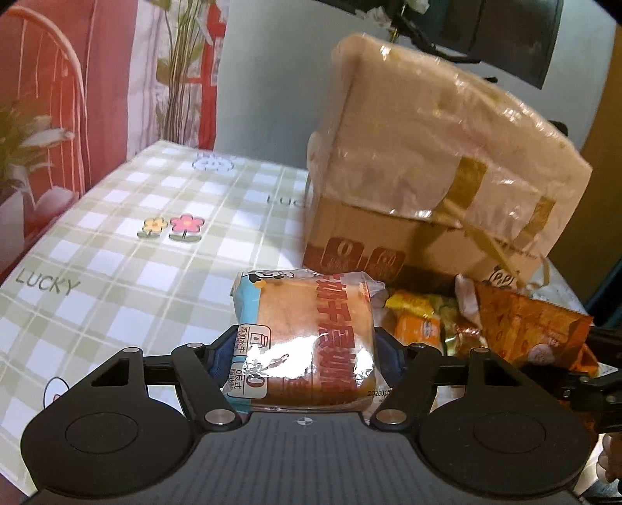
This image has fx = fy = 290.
A straight line from the yellow-orange packet located at column 418, row 323 to the checked tablecloth located at column 117, row 253 would be 302 mm long.
A straight line from the wrapped bread pack located at column 307, row 330 to point column 401, row 317 would be 143 mm long.
A straight line from point column 411, row 121 to point column 300, row 72 would be 1213 mm long.
A straight line from point column 247, row 363 to point column 219, row 149 would be 1187 mm long.
A straight line from point column 239, row 80 to point column 319, row 18 would be 508 mm long.
From the camera's viewpoint, the closer of the checked tablecloth located at column 117, row 253 and the wrapped bread pack located at column 307, row 330 is the wrapped bread pack.
